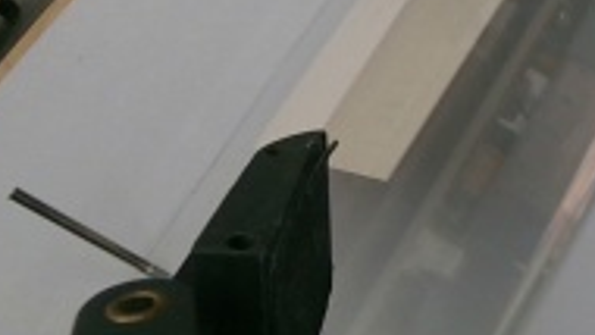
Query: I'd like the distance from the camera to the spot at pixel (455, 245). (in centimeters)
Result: 25.5 cm.
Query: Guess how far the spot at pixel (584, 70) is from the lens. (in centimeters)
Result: 26.1 cm.
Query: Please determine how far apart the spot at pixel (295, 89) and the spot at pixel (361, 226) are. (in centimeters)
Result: 9.1 cm.
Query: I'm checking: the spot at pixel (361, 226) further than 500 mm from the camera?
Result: No.
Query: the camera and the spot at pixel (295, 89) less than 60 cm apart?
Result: Yes.
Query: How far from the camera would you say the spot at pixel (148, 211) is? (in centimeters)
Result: 35.3 cm.
